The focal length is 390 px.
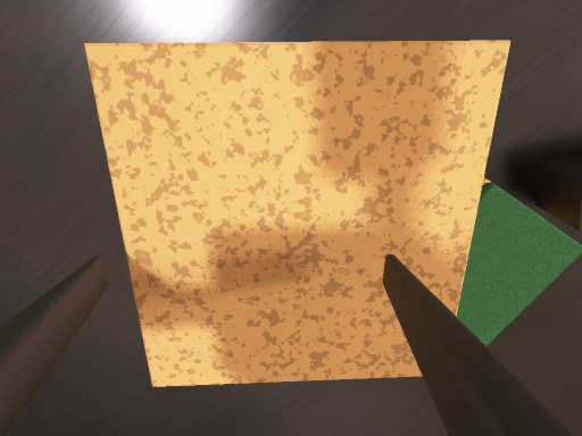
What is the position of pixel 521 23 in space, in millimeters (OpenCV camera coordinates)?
(111, -94, 187)

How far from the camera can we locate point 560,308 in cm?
25.6

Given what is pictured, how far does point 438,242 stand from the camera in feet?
0.40

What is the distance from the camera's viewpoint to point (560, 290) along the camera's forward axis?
251 mm

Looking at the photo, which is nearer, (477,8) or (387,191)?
(387,191)

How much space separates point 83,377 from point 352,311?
220 mm

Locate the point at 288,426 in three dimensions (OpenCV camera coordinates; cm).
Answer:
(-0.2, 15.5, 28.9)

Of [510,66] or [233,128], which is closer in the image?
[233,128]

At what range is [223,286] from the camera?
0.412 ft

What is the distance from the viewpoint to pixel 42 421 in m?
0.28

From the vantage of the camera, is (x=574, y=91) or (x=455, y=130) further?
(x=574, y=91)

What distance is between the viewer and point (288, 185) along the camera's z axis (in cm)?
11.3

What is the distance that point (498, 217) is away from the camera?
0.19 m

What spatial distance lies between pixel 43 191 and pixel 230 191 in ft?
0.49

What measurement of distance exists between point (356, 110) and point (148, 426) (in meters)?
0.28

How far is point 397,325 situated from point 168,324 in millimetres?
78

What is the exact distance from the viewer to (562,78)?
198 mm
